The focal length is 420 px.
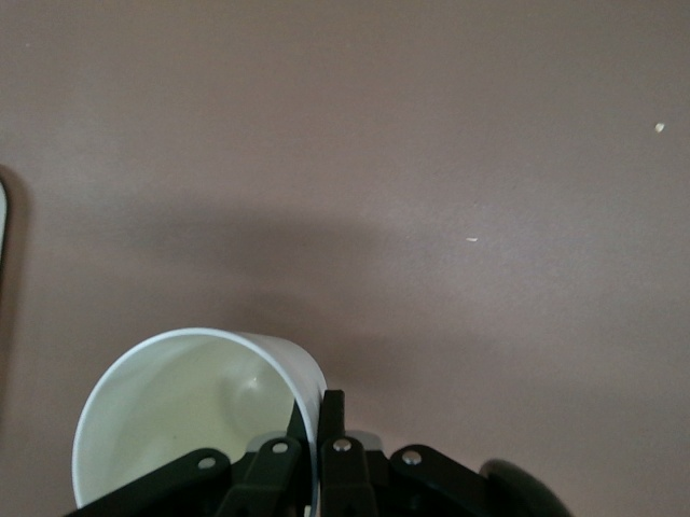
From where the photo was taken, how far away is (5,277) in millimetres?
282

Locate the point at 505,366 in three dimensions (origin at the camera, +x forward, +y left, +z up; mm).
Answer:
(255, -97, -65)

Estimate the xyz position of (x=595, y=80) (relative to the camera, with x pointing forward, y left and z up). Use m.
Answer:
(0.246, -0.148, 0.107)

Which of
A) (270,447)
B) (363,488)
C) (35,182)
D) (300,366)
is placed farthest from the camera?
(35,182)

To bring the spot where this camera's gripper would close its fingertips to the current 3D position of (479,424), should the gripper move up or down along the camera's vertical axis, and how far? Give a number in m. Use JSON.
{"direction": "down", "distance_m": 0.043}

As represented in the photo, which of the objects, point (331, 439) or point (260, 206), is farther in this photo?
point (260, 206)

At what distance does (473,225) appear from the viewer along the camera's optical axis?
0.835 feet

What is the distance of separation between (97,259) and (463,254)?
238 mm

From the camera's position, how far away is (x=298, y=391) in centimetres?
12.9

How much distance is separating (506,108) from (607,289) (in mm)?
125

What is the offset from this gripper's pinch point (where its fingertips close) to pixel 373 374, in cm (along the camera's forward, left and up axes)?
(9.8, -2.7, -1.2)

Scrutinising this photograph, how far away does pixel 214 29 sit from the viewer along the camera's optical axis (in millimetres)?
266

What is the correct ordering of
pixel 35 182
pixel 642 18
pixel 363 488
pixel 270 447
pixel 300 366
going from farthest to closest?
pixel 35 182 > pixel 642 18 > pixel 300 366 > pixel 270 447 > pixel 363 488

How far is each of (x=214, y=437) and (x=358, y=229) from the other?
14.1 cm

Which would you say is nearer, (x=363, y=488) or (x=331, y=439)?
(x=363, y=488)

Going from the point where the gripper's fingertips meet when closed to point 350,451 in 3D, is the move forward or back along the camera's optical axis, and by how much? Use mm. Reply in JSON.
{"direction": "back", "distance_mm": 49}

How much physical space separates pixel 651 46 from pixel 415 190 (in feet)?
0.53

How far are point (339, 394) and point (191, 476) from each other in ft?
0.21

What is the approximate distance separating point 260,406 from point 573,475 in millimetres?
197

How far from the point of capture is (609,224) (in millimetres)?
248

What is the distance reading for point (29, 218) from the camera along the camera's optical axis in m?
0.28

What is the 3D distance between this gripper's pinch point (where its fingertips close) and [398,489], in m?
0.06

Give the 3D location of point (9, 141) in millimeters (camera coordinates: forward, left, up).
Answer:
(279, 229, 80)

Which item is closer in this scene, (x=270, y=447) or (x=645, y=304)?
(x=270, y=447)

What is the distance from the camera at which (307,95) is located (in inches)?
10.29

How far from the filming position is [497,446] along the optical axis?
257mm

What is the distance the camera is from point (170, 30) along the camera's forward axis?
268mm
